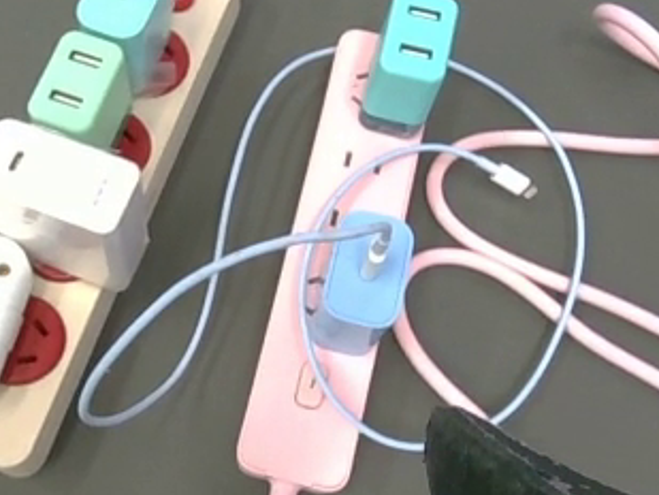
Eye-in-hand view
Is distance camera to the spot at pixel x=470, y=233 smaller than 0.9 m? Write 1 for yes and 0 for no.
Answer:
1
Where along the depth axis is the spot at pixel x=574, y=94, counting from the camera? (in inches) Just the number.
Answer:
16.8
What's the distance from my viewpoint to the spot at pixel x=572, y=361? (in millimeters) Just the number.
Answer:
375
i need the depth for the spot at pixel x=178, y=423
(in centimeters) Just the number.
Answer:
33.8
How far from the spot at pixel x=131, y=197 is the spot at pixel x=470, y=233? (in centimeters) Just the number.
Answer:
16.7
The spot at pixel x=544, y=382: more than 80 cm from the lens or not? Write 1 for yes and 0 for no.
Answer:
0
